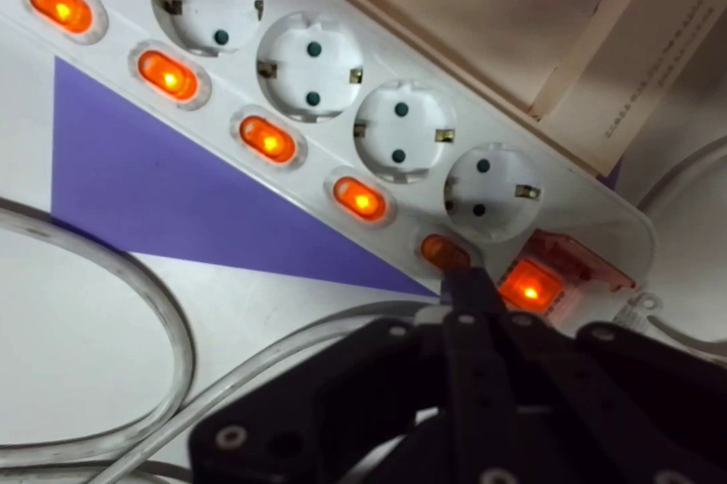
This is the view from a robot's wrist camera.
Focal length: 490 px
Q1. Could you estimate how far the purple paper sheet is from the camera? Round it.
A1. 9 in

